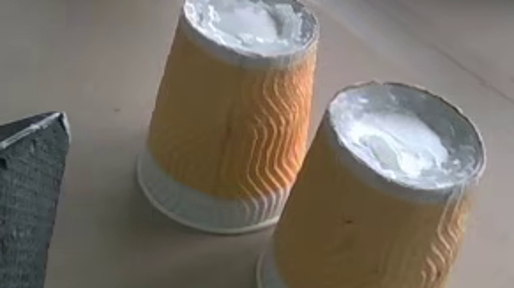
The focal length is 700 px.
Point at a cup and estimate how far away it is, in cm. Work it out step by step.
Position in the image: (355, 265)
Edge pixels: (289, 199), (457, 255)
Size in the image = sqrt((457 - 289)^2 + (255 - 199)^2) = 177 px
Actual size ≈ 5.9 cm
Distance = focal length * actual size / size in the image = 700 * 5.9 / 177 = 23.3 cm
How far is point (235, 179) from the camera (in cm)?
27.5
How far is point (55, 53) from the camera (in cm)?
36.5
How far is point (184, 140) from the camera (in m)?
0.273
